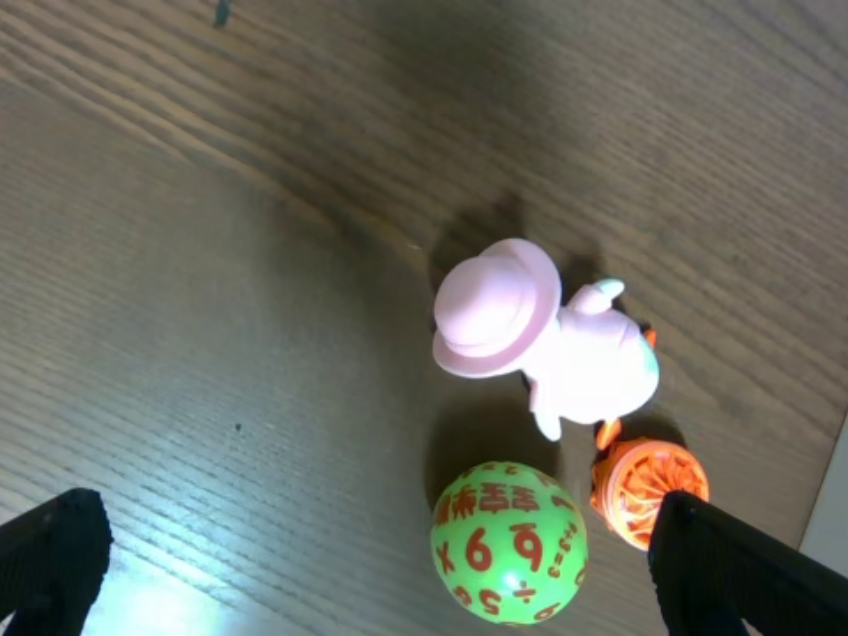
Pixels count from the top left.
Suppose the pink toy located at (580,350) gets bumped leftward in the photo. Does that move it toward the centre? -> Yes.
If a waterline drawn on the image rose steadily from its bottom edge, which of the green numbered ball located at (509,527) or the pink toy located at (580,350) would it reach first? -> The green numbered ball.
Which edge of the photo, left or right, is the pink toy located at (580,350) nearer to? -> Right.
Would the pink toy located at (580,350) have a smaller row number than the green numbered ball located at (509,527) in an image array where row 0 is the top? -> Yes.
